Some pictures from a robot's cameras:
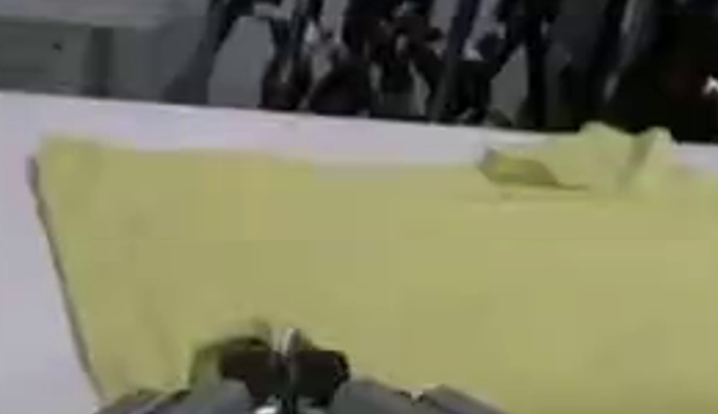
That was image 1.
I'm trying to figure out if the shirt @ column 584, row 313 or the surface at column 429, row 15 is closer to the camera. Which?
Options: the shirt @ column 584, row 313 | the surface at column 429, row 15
the shirt @ column 584, row 313
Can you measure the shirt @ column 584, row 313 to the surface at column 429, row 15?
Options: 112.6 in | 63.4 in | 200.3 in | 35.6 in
35.6 in
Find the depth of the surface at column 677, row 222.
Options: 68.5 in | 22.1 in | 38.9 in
22.1 in
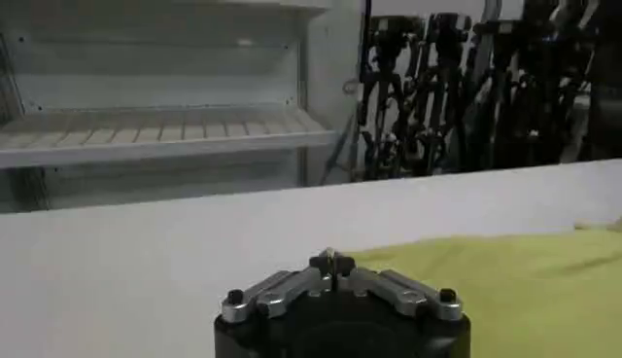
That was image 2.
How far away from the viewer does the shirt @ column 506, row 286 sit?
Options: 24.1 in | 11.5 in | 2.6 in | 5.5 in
11.5 in
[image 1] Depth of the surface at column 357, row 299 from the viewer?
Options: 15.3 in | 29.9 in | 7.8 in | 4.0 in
15.3 in
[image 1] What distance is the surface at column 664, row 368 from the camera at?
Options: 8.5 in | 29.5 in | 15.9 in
15.9 in
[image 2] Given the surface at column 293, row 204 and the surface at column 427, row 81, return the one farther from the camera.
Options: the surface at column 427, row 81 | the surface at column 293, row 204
the surface at column 427, row 81
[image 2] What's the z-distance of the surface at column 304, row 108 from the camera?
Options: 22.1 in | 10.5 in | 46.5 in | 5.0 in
46.5 in
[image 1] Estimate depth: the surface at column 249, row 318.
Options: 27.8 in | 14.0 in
14.0 in
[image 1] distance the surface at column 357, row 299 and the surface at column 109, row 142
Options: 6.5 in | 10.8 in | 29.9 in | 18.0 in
6.5 in
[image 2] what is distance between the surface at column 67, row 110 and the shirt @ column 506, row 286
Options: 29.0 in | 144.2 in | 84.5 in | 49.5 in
49.5 in
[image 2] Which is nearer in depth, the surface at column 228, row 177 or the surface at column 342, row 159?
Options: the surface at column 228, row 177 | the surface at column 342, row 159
the surface at column 342, row 159
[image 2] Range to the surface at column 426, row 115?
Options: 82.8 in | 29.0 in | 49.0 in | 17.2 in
49.0 in
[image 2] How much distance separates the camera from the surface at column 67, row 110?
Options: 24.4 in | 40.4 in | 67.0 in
40.4 in
